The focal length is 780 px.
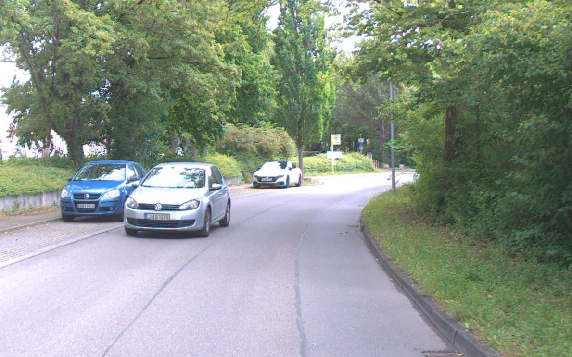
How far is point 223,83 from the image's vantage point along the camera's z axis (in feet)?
93.1

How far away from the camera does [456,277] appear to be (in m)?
8.94

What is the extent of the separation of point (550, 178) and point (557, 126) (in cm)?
112

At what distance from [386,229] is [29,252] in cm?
736

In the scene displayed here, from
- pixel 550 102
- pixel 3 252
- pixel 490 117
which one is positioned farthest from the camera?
pixel 490 117

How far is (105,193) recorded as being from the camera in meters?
18.7

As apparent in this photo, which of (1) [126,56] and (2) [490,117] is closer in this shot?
(2) [490,117]

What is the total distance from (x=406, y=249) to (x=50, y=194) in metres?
13.6

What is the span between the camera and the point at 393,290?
31.9ft

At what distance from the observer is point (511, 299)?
7683 millimetres

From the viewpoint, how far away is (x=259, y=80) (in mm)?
36864

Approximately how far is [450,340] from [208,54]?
2231 centimetres

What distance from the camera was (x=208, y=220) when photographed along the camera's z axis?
52.7 ft

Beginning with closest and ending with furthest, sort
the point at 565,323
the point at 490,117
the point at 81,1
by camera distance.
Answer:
the point at 565,323, the point at 490,117, the point at 81,1

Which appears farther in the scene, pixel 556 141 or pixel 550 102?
pixel 550 102

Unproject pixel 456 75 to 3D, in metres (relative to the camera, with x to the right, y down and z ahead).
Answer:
(2.85, -1.65, 13.23)

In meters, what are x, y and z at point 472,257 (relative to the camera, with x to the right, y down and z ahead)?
(2.41, 0.98, 10.32)

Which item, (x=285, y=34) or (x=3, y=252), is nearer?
(x=3, y=252)

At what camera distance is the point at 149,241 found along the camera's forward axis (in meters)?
14.9

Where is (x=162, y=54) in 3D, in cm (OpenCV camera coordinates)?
(-459, -439, 2846)

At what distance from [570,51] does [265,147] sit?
42011 millimetres

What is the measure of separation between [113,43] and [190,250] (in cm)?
1130

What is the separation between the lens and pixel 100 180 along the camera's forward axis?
63.3 feet
